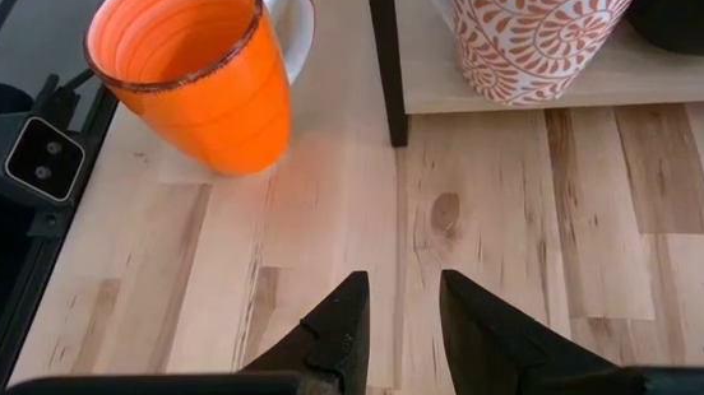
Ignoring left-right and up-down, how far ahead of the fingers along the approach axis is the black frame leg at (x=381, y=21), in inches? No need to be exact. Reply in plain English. Counting only the direction the gripper points, the black frame leg at (x=381, y=21) is ahead of the jaw tips by 3 in.
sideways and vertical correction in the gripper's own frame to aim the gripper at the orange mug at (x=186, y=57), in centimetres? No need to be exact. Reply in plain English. The alignment correction needed for the orange mug at (x=186, y=57) in the gripper frame is 12 cm left and 6 cm up.
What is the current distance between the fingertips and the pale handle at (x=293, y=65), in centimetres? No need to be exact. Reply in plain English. The straight-line distance between the gripper tips and the pale handle at (x=293, y=65) is 19 cm.
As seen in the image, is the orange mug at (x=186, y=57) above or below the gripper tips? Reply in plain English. In the image, the orange mug at (x=186, y=57) is above the gripper tips.
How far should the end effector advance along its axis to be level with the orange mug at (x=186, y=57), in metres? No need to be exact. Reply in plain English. The axial distance from the jaws to the orange mug at (x=186, y=57) is 0.17 m.
